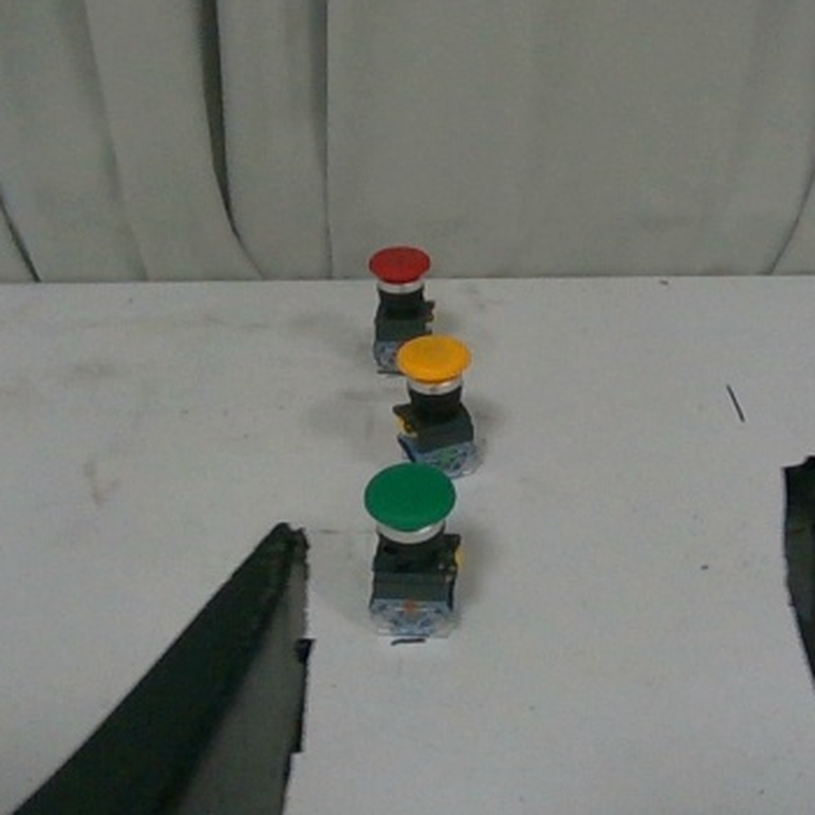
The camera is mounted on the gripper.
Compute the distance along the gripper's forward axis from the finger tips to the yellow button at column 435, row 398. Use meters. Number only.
0.318
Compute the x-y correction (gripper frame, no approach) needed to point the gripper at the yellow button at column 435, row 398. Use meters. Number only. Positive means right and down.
-0.007, 0.202
